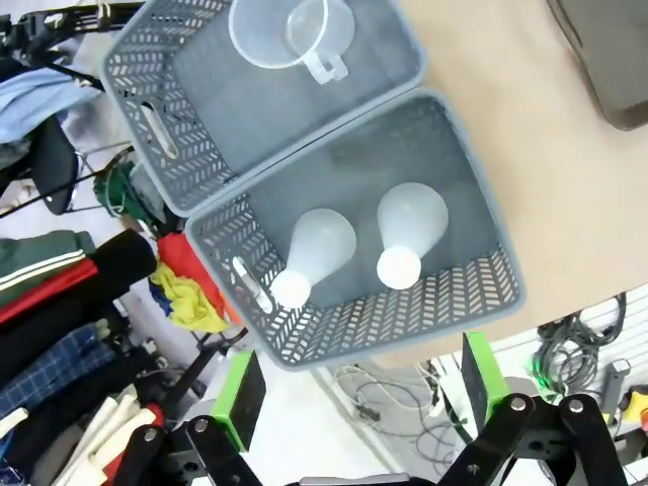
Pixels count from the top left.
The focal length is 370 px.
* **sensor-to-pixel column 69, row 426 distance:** 92 cm
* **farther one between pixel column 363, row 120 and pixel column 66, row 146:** pixel column 66, row 146
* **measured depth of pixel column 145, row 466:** 8 cm
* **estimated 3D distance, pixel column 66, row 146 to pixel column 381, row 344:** 156 cm
